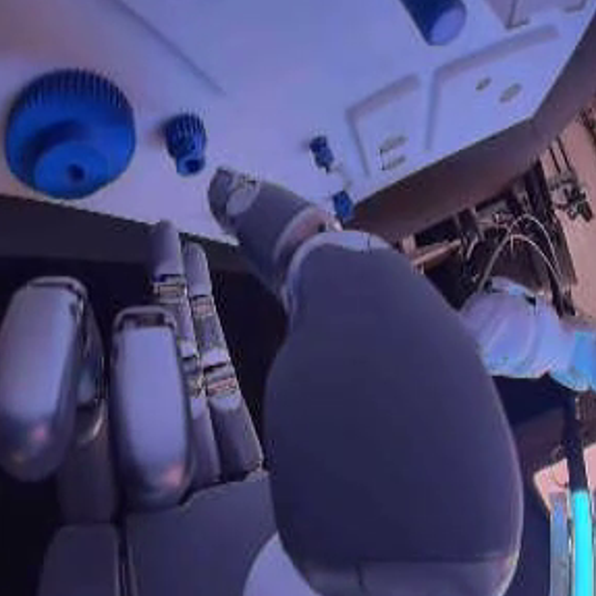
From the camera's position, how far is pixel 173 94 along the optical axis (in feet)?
0.359

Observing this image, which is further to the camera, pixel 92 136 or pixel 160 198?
pixel 160 198

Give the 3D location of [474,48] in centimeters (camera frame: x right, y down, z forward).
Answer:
(12.2, -13.4, 14.2)

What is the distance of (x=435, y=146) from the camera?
255 mm

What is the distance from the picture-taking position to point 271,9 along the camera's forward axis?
91 millimetres

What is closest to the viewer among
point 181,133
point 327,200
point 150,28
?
point 150,28

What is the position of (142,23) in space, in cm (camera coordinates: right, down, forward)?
(-5.3, -8.1, 7.3)

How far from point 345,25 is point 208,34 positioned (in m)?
0.063

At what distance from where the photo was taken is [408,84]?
16.0 centimetres

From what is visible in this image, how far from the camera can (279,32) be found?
0.335 feet

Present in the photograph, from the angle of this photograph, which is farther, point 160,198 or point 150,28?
point 160,198

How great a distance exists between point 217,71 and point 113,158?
2.21 inches

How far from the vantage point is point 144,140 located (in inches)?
4.90

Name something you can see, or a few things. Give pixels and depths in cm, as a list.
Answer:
- blue gear (67, 129): 7.8 cm

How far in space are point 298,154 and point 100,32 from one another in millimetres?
150

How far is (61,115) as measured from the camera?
0.075 metres

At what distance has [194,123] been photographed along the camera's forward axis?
12.5 centimetres
